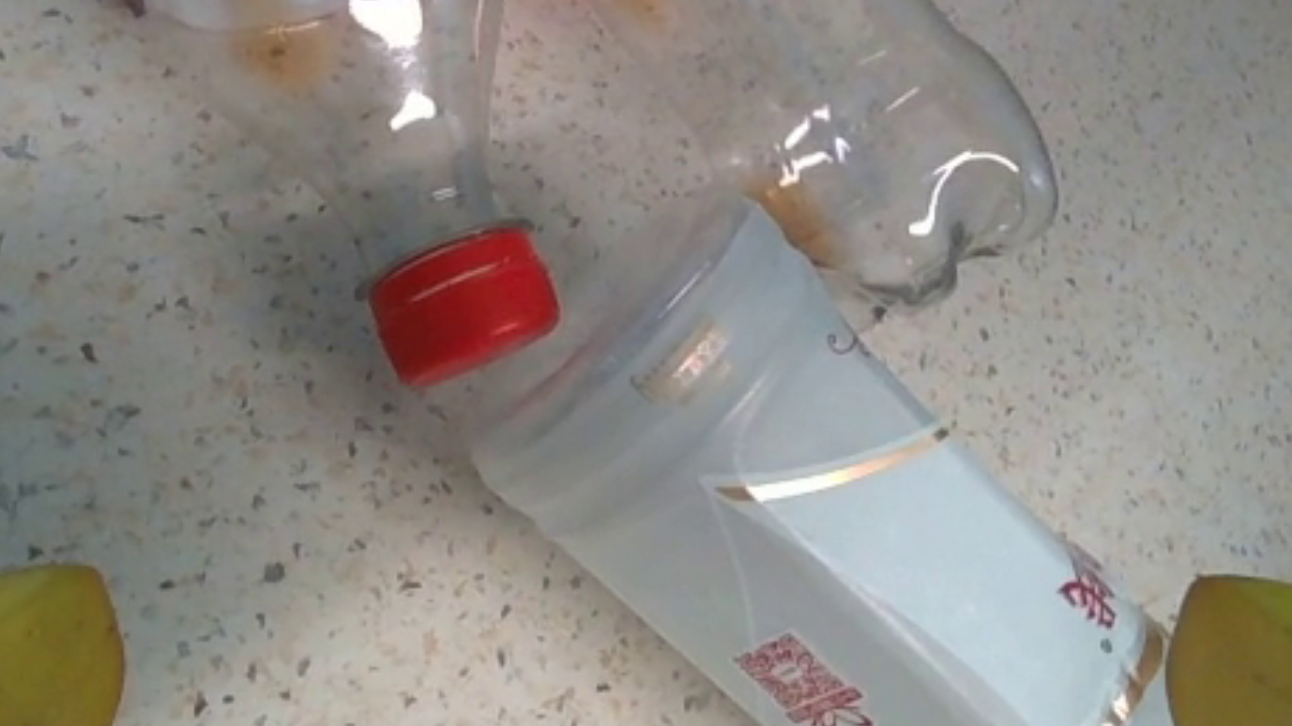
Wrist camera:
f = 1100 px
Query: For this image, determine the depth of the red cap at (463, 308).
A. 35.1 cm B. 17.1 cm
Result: B. 17.1 cm
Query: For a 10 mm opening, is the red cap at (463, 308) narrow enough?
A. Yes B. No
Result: B. No
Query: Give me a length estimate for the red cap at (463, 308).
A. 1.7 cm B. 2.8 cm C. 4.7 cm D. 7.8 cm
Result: B. 2.8 cm
